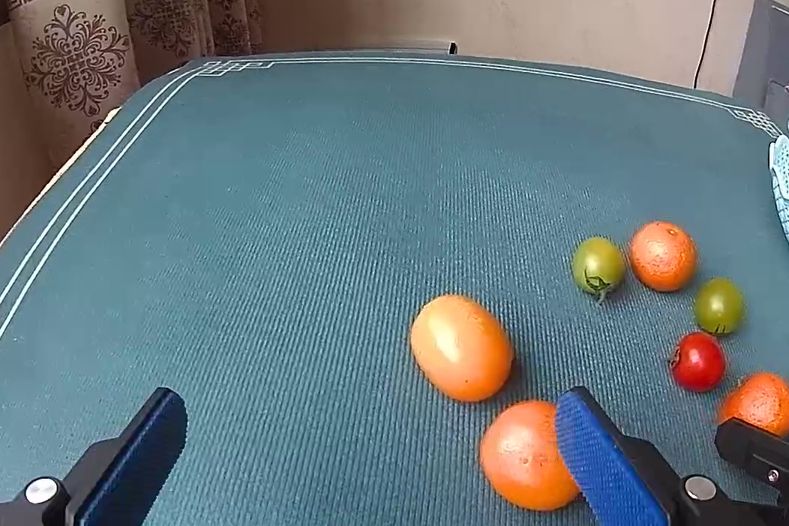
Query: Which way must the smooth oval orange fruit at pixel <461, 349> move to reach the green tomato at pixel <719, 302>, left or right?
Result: right
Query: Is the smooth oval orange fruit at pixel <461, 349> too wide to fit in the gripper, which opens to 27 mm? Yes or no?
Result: Yes
